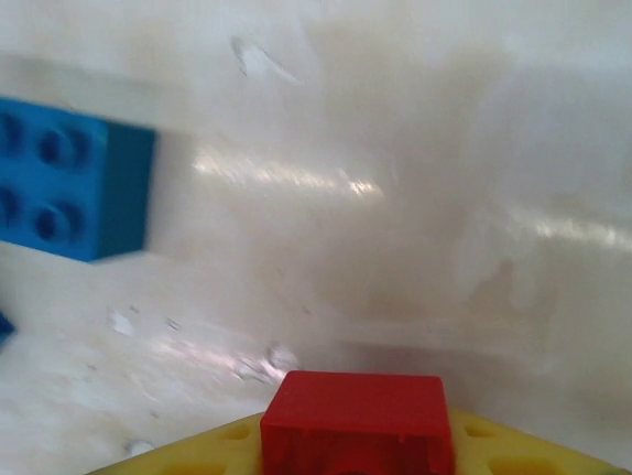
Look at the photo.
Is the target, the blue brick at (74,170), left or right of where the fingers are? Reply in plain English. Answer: Relative to my fingers, the blue brick at (74,170) is on my left.
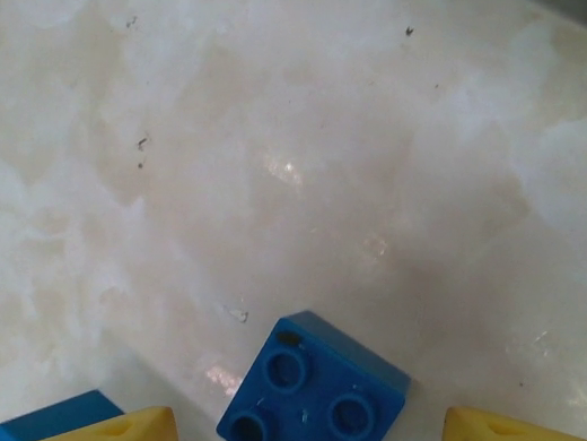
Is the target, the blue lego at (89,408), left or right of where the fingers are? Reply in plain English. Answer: Relative to my fingers, the blue lego at (89,408) is on my left.
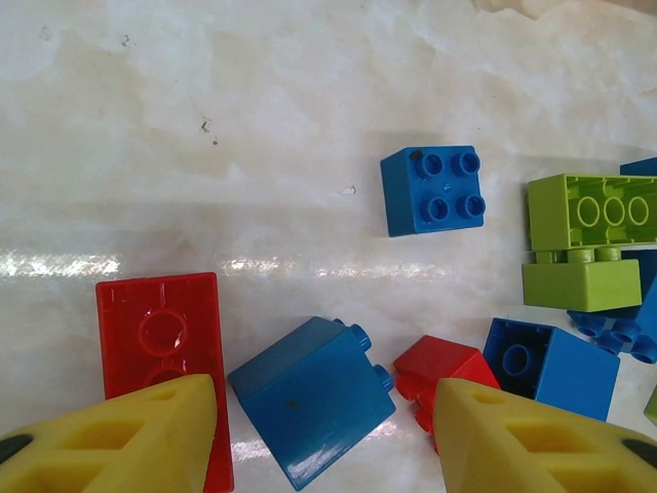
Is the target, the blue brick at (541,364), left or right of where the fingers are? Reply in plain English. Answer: Relative to my fingers, the blue brick at (541,364) is on my right.
